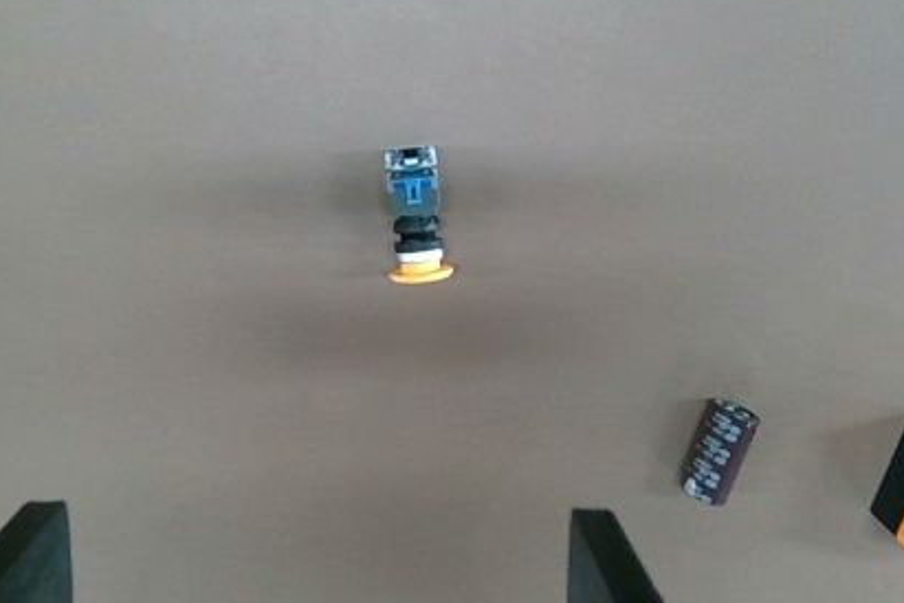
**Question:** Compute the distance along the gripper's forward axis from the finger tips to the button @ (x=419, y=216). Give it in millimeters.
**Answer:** 348 mm forward.

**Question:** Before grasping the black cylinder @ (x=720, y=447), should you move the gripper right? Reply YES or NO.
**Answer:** YES.

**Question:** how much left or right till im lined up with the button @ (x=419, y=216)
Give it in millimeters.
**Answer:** For the button @ (x=419, y=216): 35 mm right.

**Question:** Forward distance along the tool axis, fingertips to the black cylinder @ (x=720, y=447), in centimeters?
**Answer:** 35.5 cm.

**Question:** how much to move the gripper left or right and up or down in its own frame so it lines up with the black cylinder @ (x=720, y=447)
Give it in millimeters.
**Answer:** Shift 226 mm right and 126 mm down.

